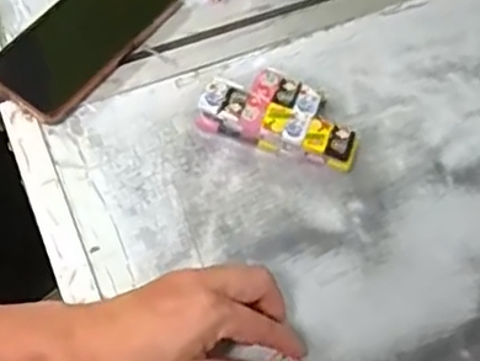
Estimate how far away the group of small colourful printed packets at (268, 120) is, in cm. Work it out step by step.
Edge pixels: (201, 93), (357, 144)
Real span ≈ 12.7 cm
Span in pixels = √((357 − 201)² + (144 − 93)²) = 164 px
Focal length ≈ 730 px
Depth = focal length × real span ÷ span in pixels = 730 × 12.7 ÷ 164 = 56.5 cm
